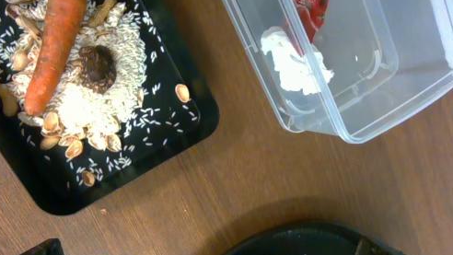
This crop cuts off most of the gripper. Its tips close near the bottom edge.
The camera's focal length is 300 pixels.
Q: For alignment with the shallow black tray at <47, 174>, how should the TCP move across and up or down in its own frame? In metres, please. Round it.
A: 0.16 to the left, 0.08 down
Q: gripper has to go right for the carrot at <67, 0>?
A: No
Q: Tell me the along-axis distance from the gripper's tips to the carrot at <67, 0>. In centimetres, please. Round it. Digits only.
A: 22
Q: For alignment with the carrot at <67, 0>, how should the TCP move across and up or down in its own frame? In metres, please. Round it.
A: 0.13 to the left, 0.07 up
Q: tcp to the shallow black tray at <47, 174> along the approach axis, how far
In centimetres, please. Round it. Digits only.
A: 18
